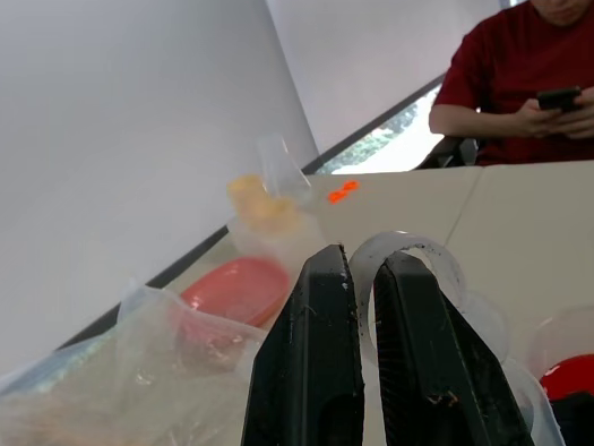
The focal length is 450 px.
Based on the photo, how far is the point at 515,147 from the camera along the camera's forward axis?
100.3 centimetres

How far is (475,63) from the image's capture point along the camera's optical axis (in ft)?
3.564

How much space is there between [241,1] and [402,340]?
3.296 feet

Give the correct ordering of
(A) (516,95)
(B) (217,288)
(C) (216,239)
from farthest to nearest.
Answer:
(A) (516,95) > (C) (216,239) > (B) (217,288)

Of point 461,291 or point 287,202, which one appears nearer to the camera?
point 461,291

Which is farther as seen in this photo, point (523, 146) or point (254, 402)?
point (523, 146)

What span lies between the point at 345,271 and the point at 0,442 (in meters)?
0.435

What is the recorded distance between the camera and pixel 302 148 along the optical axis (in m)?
1.087

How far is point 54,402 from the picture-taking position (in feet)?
1.415

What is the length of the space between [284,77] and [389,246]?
1008 mm

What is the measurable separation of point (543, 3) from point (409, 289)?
1.118 meters

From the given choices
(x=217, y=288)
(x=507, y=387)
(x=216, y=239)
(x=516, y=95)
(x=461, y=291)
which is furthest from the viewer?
(x=516, y=95)

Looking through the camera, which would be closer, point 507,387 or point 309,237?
point 507,387

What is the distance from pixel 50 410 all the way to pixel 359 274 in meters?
0.440

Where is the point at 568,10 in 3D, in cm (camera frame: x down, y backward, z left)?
(-45.9, -93.0, -58.6)

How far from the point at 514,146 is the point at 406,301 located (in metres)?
1.069

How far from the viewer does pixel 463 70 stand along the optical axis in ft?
3.631

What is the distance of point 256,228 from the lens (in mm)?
597

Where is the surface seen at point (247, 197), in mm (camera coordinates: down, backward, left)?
(-35, -619, 68)

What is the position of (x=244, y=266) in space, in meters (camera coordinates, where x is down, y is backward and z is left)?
(0.057, -0.583, 0.067)

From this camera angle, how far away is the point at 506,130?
100.5cm

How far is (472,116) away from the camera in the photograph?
1.072 meters

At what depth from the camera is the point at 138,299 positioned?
51.2cm
